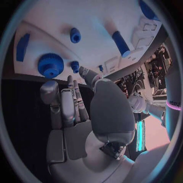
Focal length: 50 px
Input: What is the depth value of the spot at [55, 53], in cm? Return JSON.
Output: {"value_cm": 7.7}
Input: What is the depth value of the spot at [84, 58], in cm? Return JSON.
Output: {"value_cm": 12.1}
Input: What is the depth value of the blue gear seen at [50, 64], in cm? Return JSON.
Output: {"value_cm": 8.1}
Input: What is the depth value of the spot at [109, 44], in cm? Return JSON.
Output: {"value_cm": 9.3}
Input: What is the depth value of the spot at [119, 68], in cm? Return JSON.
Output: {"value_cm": 26.2}
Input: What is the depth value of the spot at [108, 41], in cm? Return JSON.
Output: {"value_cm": 8.2}
